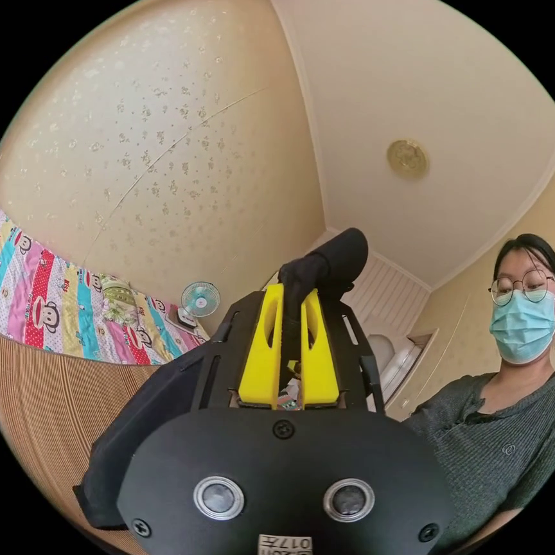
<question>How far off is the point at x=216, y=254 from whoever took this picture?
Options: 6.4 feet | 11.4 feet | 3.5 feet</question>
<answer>6.4 feet</answer>
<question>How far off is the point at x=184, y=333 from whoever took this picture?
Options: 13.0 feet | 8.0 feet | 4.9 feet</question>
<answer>4.9 feet</answer>
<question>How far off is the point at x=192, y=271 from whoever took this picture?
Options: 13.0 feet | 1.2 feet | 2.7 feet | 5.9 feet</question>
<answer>5.9 feet</answer>
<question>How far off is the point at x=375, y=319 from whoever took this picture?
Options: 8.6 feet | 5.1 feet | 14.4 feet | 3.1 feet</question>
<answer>8.6 feet</answer>
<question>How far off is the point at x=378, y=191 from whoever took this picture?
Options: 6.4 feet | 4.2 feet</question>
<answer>6.4 feet</answer>
